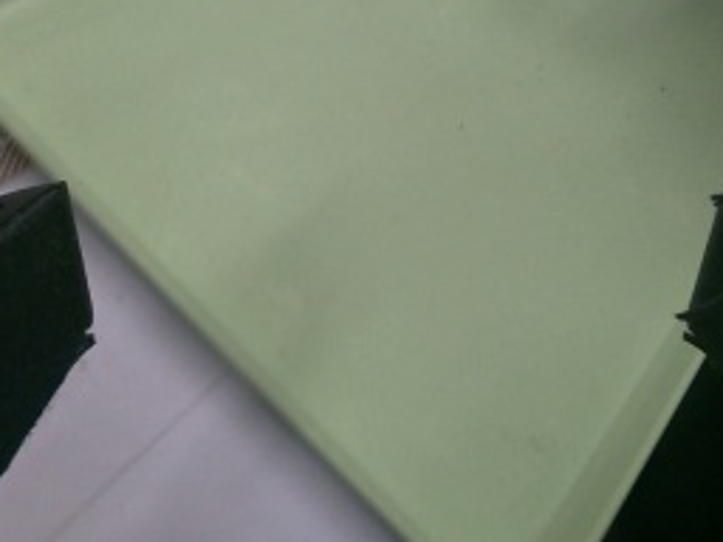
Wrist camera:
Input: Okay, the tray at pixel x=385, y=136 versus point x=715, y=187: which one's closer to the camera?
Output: The tray at pixel x=385, y=136.
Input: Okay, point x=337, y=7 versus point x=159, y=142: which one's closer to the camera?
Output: Point x=159, y=142.
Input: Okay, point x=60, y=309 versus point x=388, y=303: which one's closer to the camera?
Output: Point x=60, y=309.
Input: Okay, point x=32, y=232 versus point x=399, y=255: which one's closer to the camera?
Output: Point x=32, y=232.
